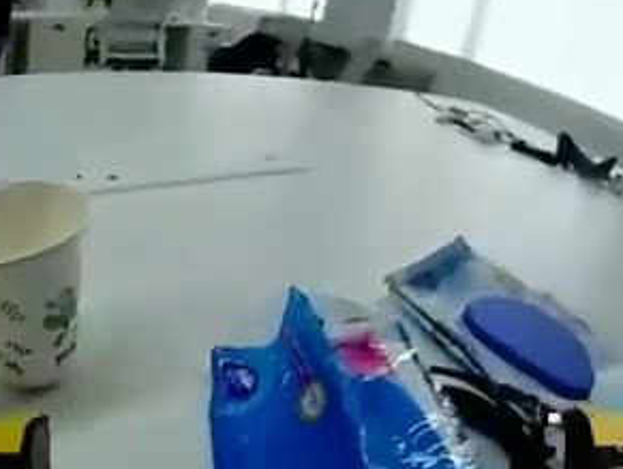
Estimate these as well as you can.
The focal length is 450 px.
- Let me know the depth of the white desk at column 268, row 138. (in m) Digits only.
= 0.62
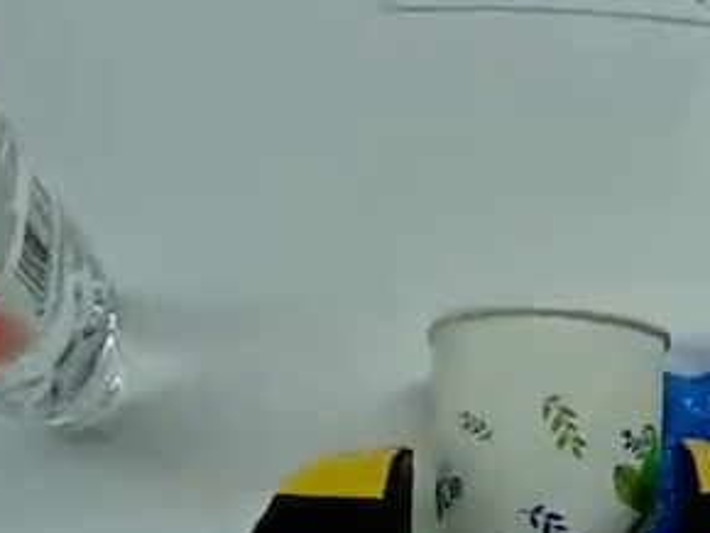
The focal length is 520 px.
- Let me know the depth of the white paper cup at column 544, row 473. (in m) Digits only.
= 0.09
